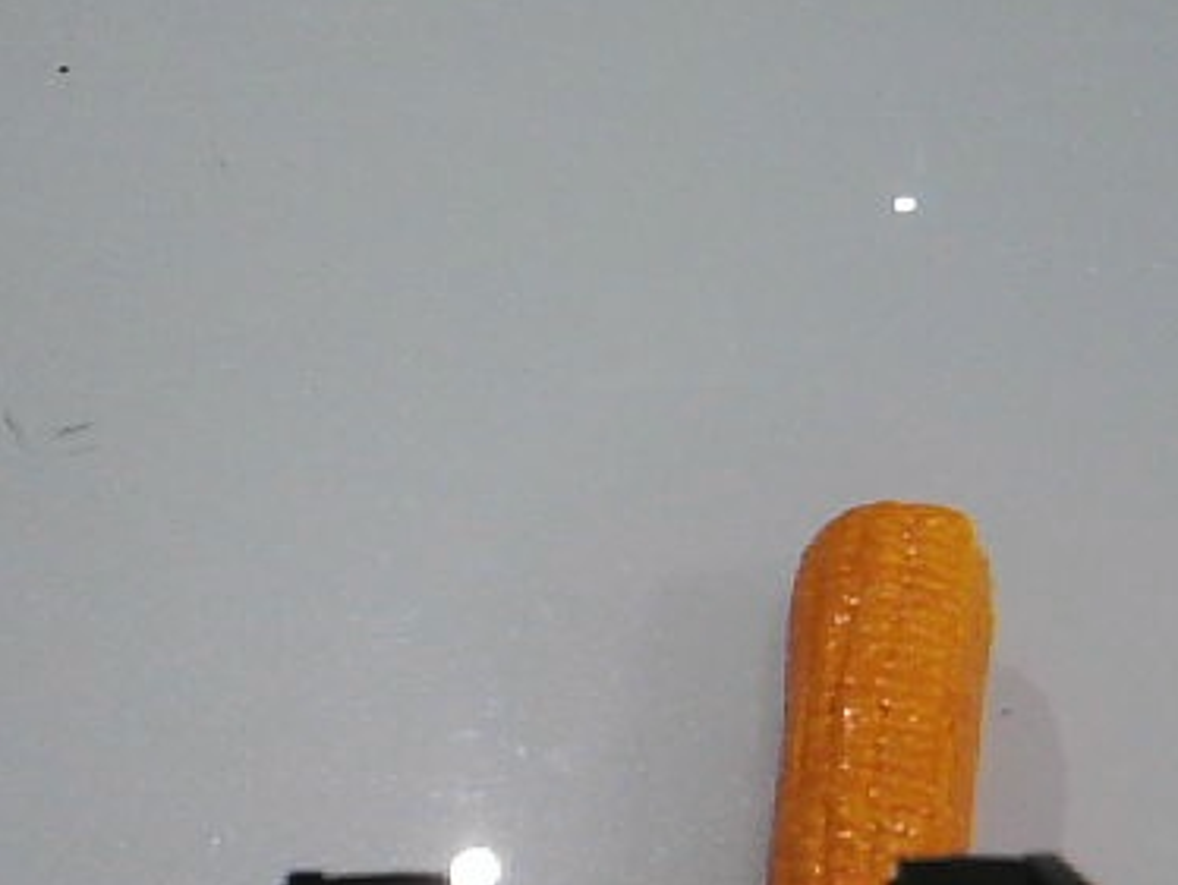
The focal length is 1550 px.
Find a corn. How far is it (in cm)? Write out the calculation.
Location: (889, 609)
Opposite edges: (776, 803), (971, 820)
Size in the image = √((971 - 776)² + (820 - 803)²) = 196 px
Physical size ≈ 3.8 cm
Depth = focal length × physical size / size in the image = 1550 × 3.8 / 196 = 30.1 cm
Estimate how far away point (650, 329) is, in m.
0.464
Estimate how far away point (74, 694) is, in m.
0.401
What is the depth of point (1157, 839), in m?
0.331
